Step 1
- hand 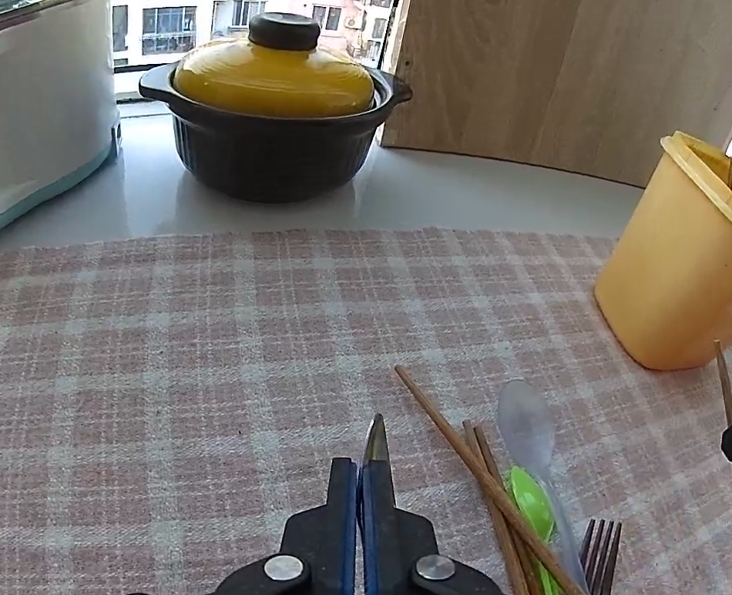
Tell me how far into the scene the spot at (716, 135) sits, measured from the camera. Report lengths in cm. 52.6
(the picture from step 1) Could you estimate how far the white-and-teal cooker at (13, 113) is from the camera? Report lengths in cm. 21.9
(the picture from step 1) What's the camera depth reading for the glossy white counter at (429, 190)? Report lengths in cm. 39.2
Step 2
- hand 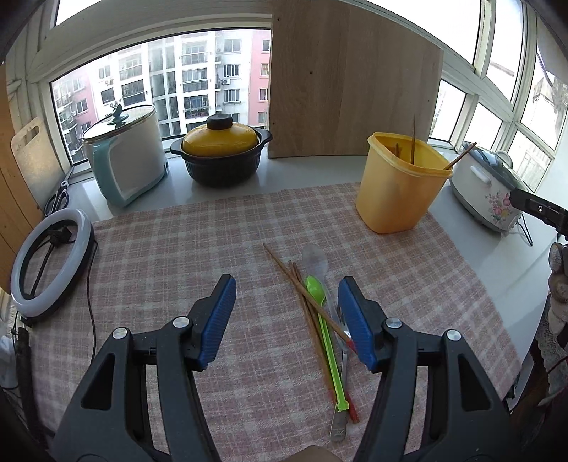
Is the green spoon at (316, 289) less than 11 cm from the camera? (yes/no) no
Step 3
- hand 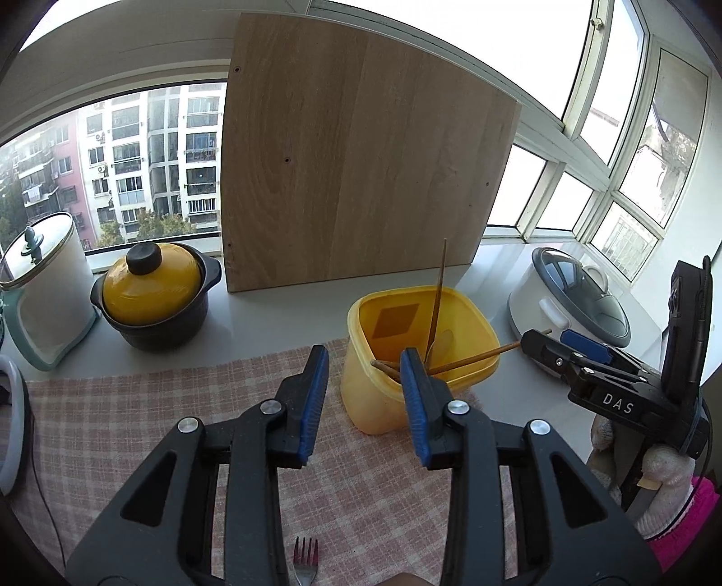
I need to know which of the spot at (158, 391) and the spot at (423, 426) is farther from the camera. spot at (158, 391)
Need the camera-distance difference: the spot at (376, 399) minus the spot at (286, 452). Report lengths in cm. 16.1
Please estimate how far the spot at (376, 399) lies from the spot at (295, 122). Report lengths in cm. 33.3
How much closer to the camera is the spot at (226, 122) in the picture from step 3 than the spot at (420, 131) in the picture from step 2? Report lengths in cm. 29.4
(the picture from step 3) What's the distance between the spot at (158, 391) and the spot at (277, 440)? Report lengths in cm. 30.3
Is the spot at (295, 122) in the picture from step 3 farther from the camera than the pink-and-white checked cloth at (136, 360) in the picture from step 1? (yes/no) yes
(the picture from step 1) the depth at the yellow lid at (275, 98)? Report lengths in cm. 27.5
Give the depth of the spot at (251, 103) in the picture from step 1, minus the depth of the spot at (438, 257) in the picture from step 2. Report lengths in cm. -4.9
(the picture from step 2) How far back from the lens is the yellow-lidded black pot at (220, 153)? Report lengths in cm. 34.6
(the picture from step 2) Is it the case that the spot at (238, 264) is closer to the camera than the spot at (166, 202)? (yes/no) yes
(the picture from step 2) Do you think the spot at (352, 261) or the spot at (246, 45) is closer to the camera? spot at (352, 261)
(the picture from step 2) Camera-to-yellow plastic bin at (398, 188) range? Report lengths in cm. 27.5
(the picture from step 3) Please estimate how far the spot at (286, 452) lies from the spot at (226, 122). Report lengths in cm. 35.6
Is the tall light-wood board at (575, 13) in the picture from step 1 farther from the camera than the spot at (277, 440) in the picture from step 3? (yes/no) yes
